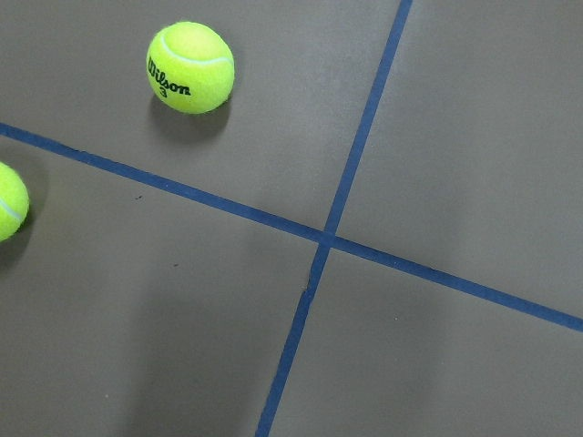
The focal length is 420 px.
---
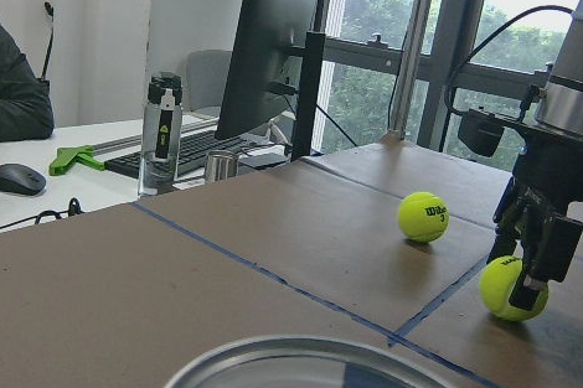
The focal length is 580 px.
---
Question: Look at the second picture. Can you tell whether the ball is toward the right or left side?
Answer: right

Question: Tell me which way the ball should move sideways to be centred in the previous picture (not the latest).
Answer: right

